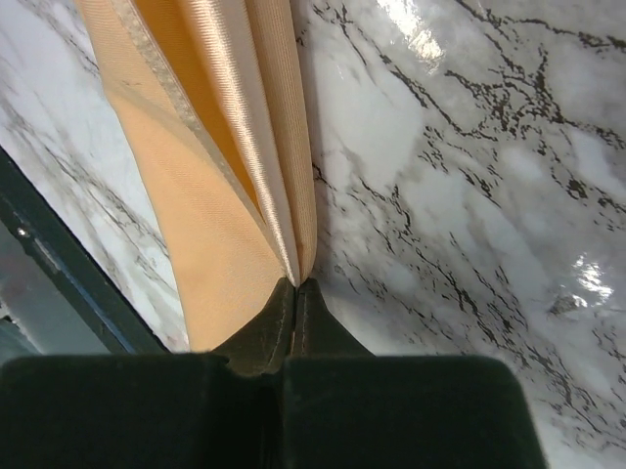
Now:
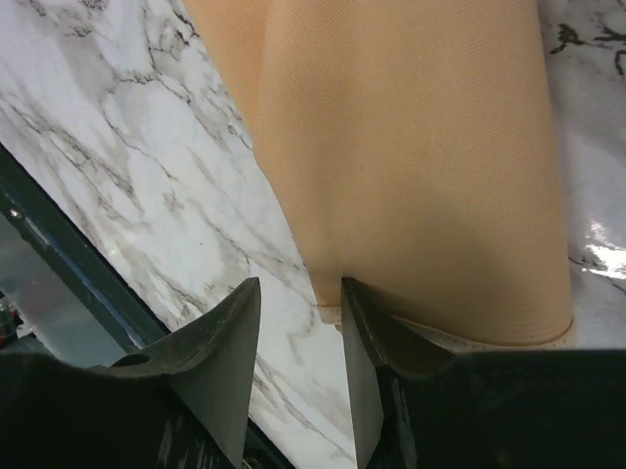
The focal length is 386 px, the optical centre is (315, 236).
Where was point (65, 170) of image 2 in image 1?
[99, 220]
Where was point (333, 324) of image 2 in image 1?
hidden
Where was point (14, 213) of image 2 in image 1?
[21, 232]
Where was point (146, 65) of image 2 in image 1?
hidden
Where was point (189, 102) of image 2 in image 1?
hidden
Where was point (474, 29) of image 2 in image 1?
out of view
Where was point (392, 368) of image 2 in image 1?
on the gripper
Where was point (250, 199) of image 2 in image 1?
hidden
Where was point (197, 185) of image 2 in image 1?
hidden
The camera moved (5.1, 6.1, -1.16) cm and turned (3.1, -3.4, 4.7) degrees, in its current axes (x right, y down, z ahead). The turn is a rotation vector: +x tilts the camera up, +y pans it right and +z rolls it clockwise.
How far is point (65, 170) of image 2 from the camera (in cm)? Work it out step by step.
In image 1: (99, 220)
Lens distortion: small
With the camera's turn undone = (99, 220) rotated by (-3.1, 3.4, -4.7) degrees = (128, 257)
Disparity in y = 257 - 170 = 87 px
Pixels from centre = 257 - 236 = 21 px
Depth = (focal length * move down - pixels from centre * move ahead) / disparity = (386 * 6.1 - 21 * (-1.16)) / 87 = (2354.6 - (-24.36)) / 87 = 2378.96 / 87 = 27.3 cm
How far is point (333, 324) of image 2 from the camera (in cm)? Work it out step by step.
In image 1: hidden, so can't triangulate
Depth by eye ≈ 17.9 cm
